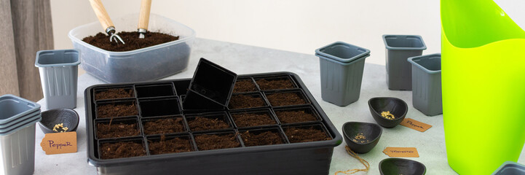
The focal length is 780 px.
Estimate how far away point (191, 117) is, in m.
1.27
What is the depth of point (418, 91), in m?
1.42
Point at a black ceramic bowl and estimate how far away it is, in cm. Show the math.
Pixel: (365, 131)
Edge pixels: (343, 134), (380, 137)
Size in the image = √((380 − 343)² + (137 − 134)²) = 37 px
True size ≈ 6.3 cm
Distance = focal length × true size / size in the image = 780 × 6.3 / 37 = 132.8 cm
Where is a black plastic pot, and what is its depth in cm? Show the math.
Pixel: (210, 86)
Edge pixels: (186, 107), (227, 69)
Size in the image = √((227 − 186)² + (107 − 69)²) = 56 px
True size ≈ 9.3 cm
Distance = focal length × true size / size in the image = 780 × 9.3 / 56 = 129.5 cm
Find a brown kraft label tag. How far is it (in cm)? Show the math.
Pixel: (59, 143)
Edge pixels: (40, 145), (76, 141)
Size in the image = √((76 − 40)² + (145 − 141)²) = 36 px
True size ≈ 5.8 cm
Distance = focal length × true size / size in the image = 780 × 5.8 / 36 = 125.7 cm
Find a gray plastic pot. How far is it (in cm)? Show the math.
Pixel: (341, 72)
Edge pixels: (339, 105), (343, 42)
Size in the image = √((343 − 339)² + (105 − 42)²) = 63 px
True size ≈ 11.5 cm
Distance = focal length × true size / size in the image = 780 × 11.5 / 63 = 142.4 cm
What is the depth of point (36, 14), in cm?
195.6
